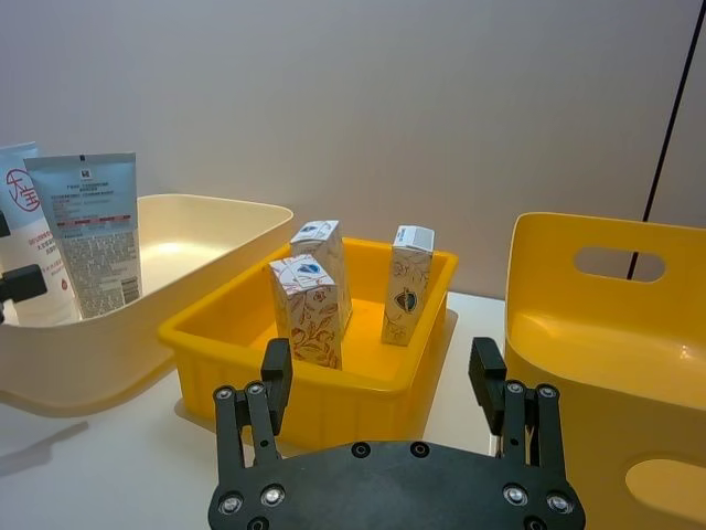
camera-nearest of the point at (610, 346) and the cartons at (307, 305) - The cartons at (307, 305)
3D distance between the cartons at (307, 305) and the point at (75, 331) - 15.8 centimeters
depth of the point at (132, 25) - 56.3 centimeters
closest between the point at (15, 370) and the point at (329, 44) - The point at (15, 370)
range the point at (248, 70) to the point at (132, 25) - 18.1 centimeters
